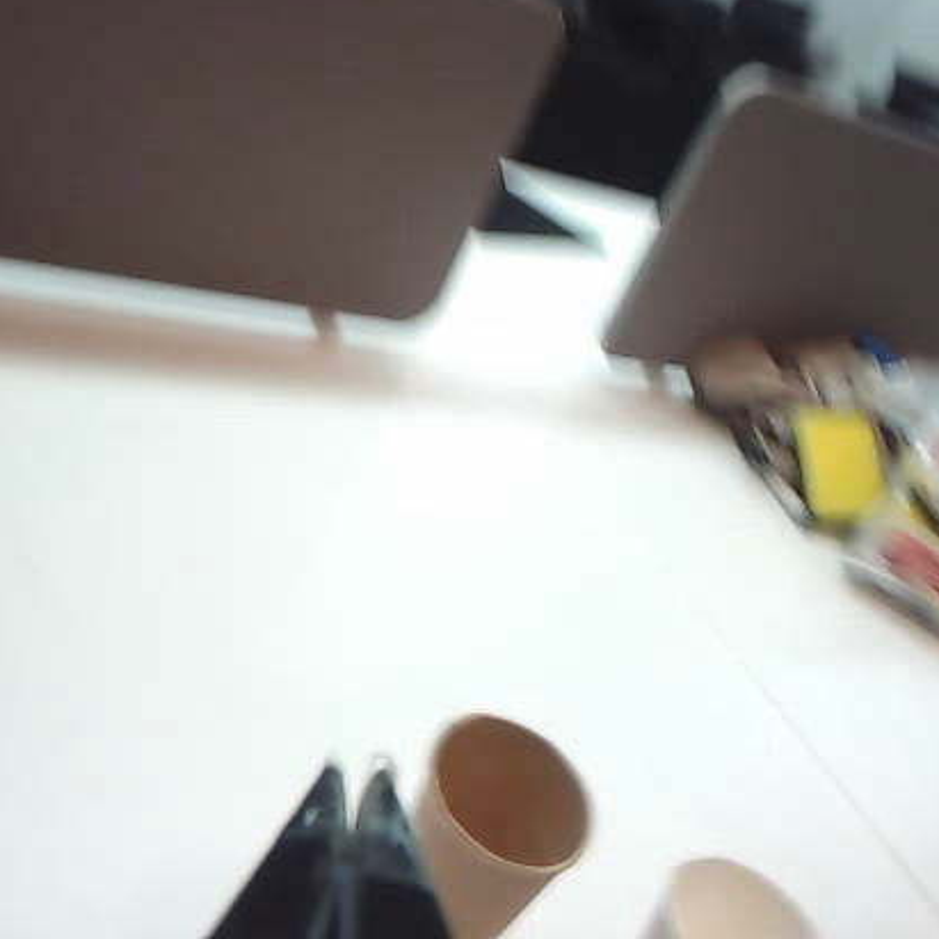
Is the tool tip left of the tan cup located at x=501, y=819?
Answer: yes
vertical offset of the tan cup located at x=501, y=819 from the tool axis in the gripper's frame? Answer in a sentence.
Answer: The TCP, moving up or down in the gripper frame to center on the tan cup located at x=501, y=819, needs to go 30.5 centimetres down.
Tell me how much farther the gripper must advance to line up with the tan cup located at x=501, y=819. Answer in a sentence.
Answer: The forward distance from the fingertips along the gripper's pointing direction to the tan cup located at x=501, y=819 is 24.4 centimetres.
